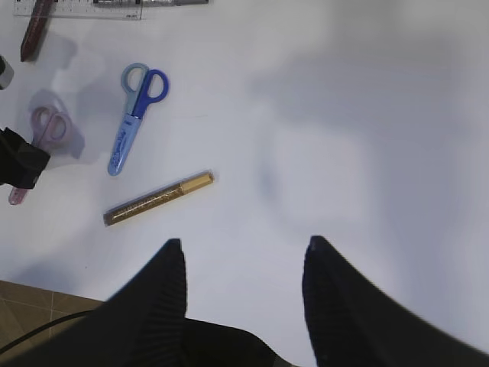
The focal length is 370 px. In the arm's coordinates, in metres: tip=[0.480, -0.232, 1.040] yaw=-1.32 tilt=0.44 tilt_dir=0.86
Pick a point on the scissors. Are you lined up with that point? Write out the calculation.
Scissors: at (140, 99)
Where the gripper would land: (304, 177)
Gap right in the picture ≈ -0.175 m
Gap up in the picture ≈ 0.080 m
Picture right, in the arm's axes = (cos(yaw), sin(yaw)) = (cos(-1.32), sin(-1.32)) = (0.248, -0.969)
Picture up, in the arm's axes = (-sin(yaw), cos(yaw)) = (0.969, 0.248)
Move = gap right × picture right + gap up × picture up = -0.175 × (0.248, -0.969) + 0.080 × (0.969, 0.248) = (0.034, 0.189) m
Target = tip + move = (0.480, -0.232) + (0.034, 0.189) = (0.514, -0.043) m
Distance to move = √(0.034² + 0.189²) = 0.192 m
Lined up (within 0.02 m)? 0.192 ≥ 0.02, so no
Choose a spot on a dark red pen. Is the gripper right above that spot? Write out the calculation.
Dark red pen: at (26, 53)
Where the gripper would land: (304, 177)
Gap right in the picture ≈ -0.315 m
Gap up in the picture ≈ 0.134 m
Picture right, in the arm's axes = (cos(yaw), sin(yaw)) = (cos(-1.32), sin(-1.32)) = (0.248, -0.969)
Picture up, in the arm's axes = (-sin(yaw), cos(yaw)) = (0.969, 0.248)
Move = gap right × picture right + gap up × picture up = -0.315 × (0.248, -0.969) + 0.134 × (0.969, 0.248) = (0.052, 0.338) m
Target = tip + move = (0.480, -0.232) + (0.052, 0.338) = (0.532, 0.106) m
Distance to move = √(0.052² + 0.338²) = 0.342 m
Lined up (within 0.02 m)? 0.342 ≥ 0.02, so no
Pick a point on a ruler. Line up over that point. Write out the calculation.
Ruler: at (80, 11)
Where the gripper would land: (304, 177)
Gap right in the picture ≈ -0.249 m
Gap up in the picture ≈ 0.178 m
Picture right, in the arm's axes = (cos(yaw), sin(yaw)) = (cos(-1.32), sin(-1.32)) = (0.248, -0.969)
Picture up, in the arm's axes = (-sin(yaw), cos(yaw)) = (0.969, 0.248)
Move = gap right × picture right + gap up × picture up = -0.249 × (0.248, -0.969) + 0.178 × (0.969, 0.248) = (0.111, 0.285) m
Target = tip + move = (0.480, -0.232) + (0.111, 0.285) = (0.591, 0.053) m
Distance to move = √(0.111² + 0.285²) = 0.306 m
Lined up before the move (within 0.02 m)? 0.306 ≥ 0.02, so no
